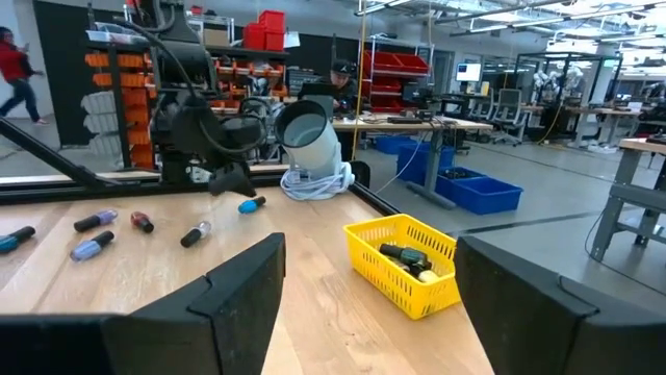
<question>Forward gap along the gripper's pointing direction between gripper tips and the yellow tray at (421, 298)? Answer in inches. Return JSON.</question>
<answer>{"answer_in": 7.4}</answer>
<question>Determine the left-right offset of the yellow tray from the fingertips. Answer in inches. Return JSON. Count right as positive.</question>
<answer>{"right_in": 3.1}</answer>
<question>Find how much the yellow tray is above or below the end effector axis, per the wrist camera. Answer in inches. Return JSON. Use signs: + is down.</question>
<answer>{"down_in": 6.7}</answer>
